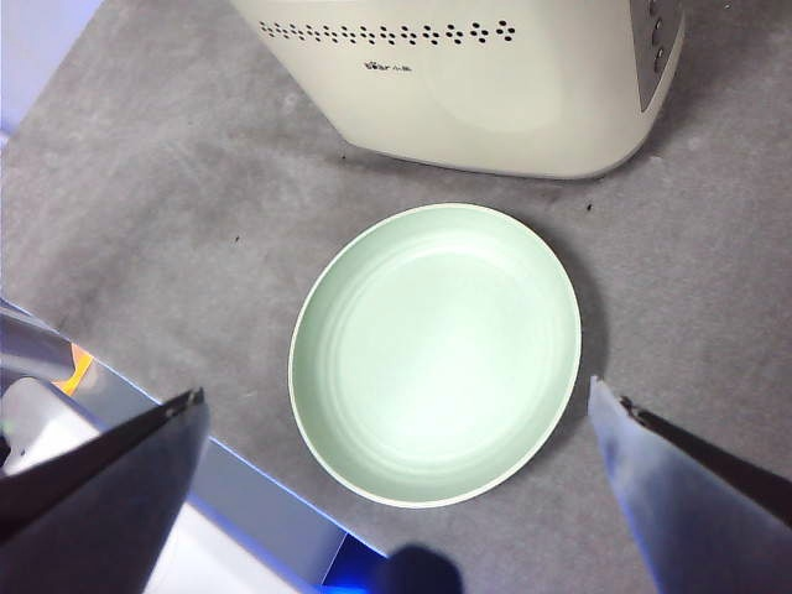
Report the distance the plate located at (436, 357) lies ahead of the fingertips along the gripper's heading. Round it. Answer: roughly 9 inches
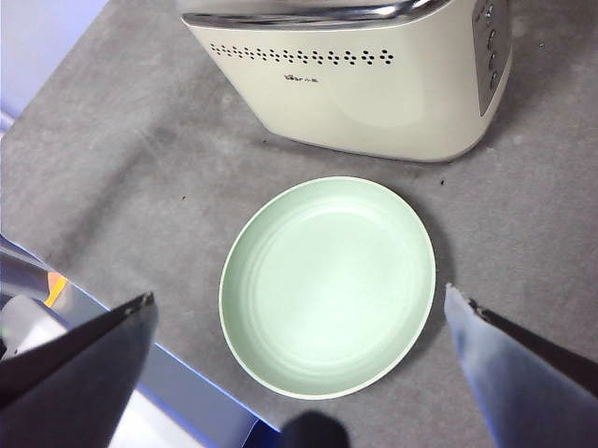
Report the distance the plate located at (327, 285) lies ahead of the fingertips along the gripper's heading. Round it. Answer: roughly 9 inches
